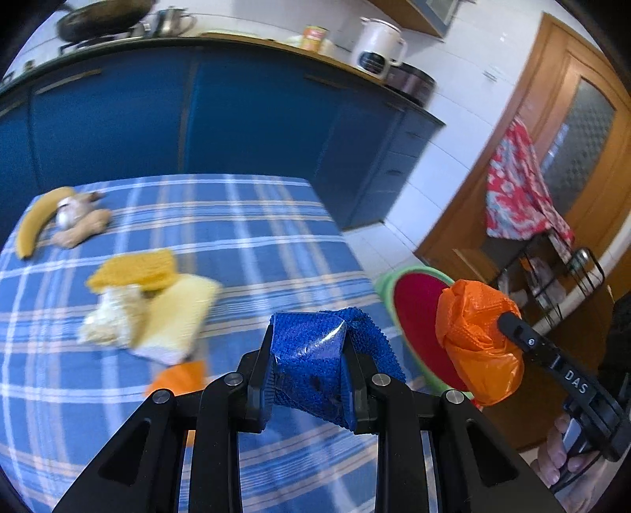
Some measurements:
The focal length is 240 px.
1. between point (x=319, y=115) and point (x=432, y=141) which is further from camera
Point (x=432, y=141)
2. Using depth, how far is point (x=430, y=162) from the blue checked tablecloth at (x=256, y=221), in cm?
126.8 centimeters
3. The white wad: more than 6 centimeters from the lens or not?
Yes
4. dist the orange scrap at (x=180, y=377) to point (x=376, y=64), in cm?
108.3 centimeters
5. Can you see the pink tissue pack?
No
